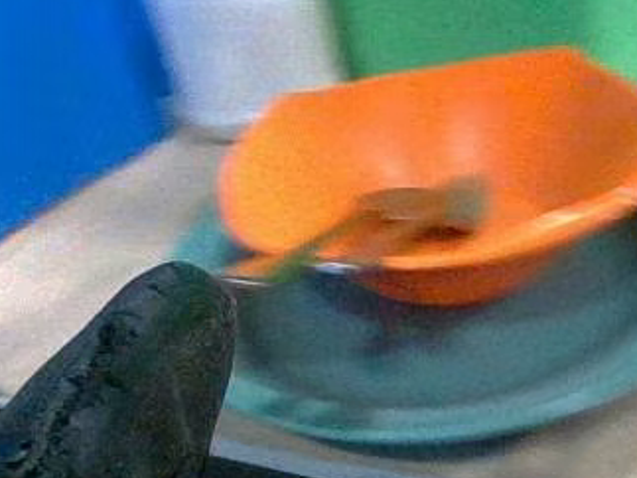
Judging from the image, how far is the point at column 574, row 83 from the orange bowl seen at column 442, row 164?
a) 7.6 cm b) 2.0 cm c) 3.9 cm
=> a
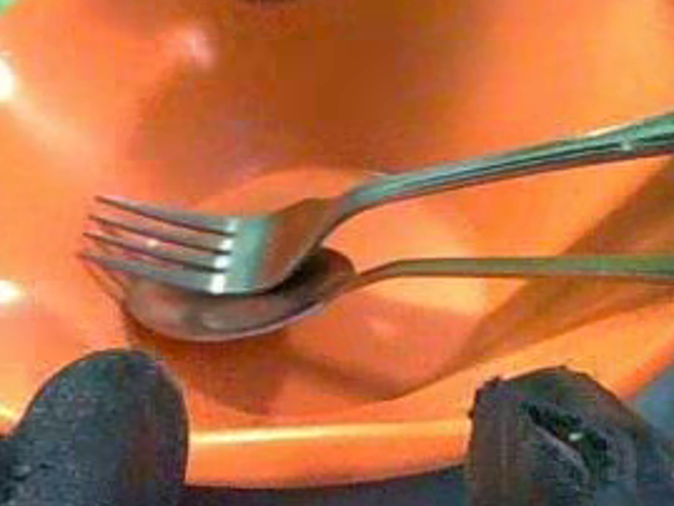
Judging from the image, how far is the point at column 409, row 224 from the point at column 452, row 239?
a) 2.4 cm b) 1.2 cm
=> b
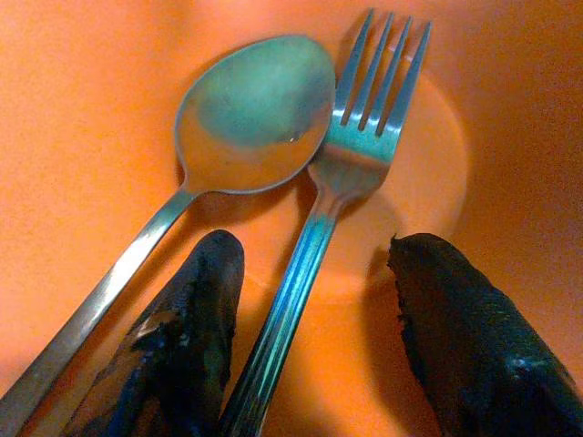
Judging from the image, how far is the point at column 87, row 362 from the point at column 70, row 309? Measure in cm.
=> 2.0 cm
